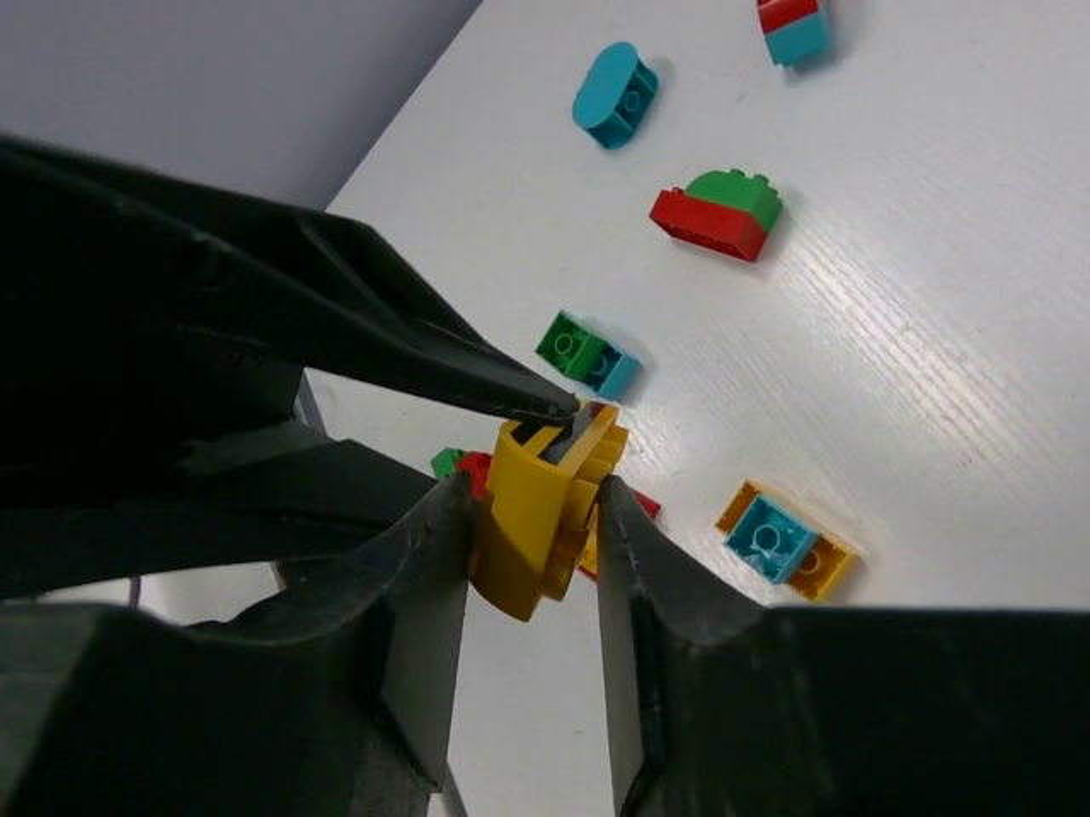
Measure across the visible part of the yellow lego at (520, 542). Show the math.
True size ~ 4.0 cm
Opposite edges: (496, 606), (566, 427)
Size in the image = sqrt((566 - 496)**2 + (606 - 427)**2) = 192 px
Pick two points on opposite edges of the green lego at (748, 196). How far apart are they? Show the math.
True size ~ 5.0 cm
Opposite edges: (703, 174), (779, 211)
Size in the image = sqrt((779 - 703)**2 + (211 - 174)**2) = 85 px
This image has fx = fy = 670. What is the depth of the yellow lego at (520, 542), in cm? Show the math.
Distance from the camera = focal length * true size / size in the image = 670 * 4.0 / 192 = 14.0 cm
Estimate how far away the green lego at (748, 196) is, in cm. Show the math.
Distance from the camera = focal length * true size / size in the image = 670 * 5.0 / 85 = 39.4 cm
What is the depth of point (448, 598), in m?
0.10
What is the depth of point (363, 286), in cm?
14.8
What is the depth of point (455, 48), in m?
0.61
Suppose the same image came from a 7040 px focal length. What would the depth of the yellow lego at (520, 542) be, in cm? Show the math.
Distance from the camera = focal length * true size / size in the image = 7040 * 4.0 / 192 = 146.7 cm
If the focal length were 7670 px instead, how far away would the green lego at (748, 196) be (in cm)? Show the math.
Distance from the camera = focal length * true size / size in the image = 7670 * 5.0 / 85 = 451.2 cm
